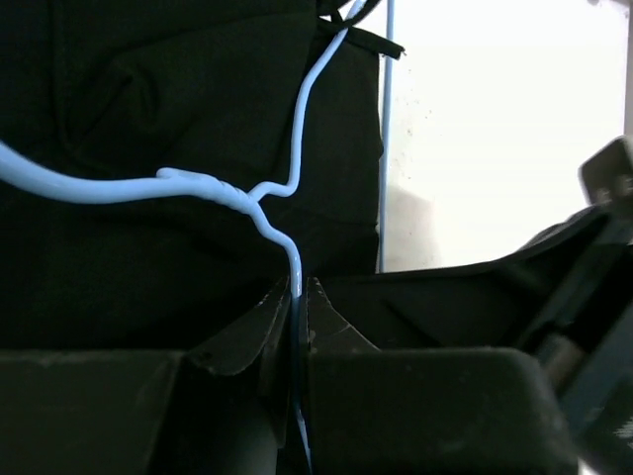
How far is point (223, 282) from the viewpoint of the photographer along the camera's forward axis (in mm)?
187

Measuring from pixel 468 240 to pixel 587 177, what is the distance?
0.356 ft

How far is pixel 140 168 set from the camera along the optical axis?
0.166m

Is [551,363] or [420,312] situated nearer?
[551,363]

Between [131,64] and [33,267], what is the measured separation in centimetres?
8.8

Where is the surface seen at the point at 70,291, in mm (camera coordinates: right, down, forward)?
(-97, 19, 149)

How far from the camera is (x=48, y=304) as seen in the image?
14.6 centimetres

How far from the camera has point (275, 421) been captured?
0.287 ft

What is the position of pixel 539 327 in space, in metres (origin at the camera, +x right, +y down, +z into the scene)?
(0.078, 0.030, 0.136)

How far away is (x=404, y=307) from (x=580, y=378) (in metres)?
0.064

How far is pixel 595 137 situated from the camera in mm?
447

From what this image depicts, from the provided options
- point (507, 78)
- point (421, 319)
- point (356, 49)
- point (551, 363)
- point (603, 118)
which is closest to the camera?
point (551, 363)

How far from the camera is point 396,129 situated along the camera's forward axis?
0.253 metres

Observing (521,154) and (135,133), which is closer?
(135,133)

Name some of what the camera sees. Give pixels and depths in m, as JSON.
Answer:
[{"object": "black cloth", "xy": [129, 109], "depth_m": 0.157}]

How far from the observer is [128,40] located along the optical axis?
0.161 m

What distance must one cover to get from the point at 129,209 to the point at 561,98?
16.75 inches

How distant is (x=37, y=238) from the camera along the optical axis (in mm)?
143
